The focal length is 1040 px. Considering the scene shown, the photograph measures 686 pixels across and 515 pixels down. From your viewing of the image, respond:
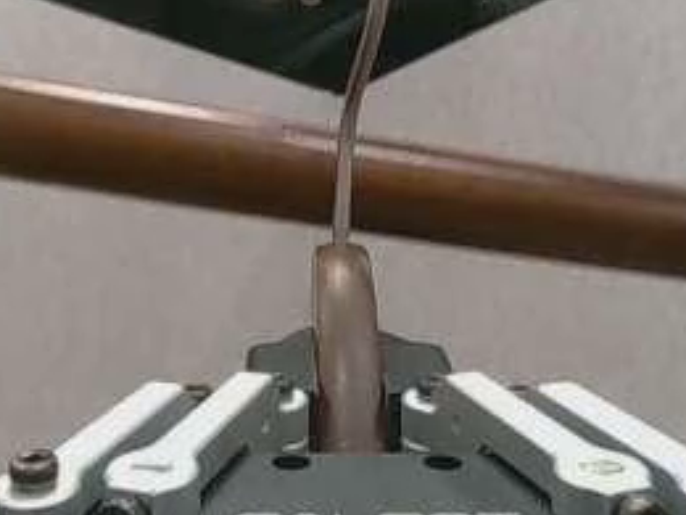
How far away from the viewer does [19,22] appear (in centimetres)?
197.5

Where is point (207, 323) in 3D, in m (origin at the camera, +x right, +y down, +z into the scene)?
(-0.275, 0.129, 2.106)

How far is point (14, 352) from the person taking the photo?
6.217 ft

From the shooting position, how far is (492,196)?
235 millimetres

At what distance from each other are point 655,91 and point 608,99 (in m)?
0.095

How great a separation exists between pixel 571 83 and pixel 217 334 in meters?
0.868

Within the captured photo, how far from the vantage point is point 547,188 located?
0.238 meters

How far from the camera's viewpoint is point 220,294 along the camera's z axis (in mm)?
2127

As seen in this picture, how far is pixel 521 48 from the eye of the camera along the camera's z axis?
184.5cm

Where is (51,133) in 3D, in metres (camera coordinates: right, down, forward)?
(-0.062, -0.026, 0.215)

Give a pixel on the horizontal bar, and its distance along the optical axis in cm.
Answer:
[568,204], 24.0 cm

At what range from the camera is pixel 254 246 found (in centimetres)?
217.1

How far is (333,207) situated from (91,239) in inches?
72.16

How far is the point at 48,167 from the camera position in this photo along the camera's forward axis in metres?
0.218

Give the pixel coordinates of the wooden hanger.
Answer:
(349,326)
